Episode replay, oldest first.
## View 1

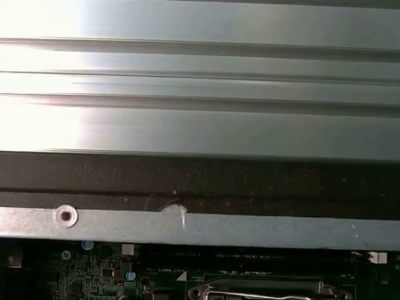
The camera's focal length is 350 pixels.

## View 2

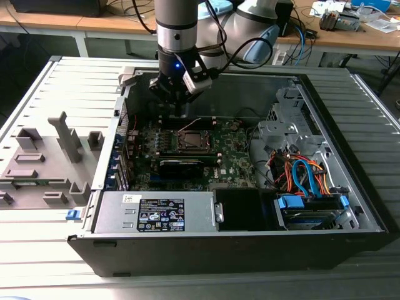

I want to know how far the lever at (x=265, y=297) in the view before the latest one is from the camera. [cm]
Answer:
Around 21.4 centimetres
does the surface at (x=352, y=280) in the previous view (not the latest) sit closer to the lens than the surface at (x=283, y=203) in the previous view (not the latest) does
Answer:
No
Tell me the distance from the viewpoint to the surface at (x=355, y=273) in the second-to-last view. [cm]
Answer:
Around 21.9 centimetres
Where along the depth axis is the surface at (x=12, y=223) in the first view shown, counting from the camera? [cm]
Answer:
Around 7.4 centimetres
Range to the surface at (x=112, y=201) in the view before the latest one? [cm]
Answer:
Around 7.5 centimetres
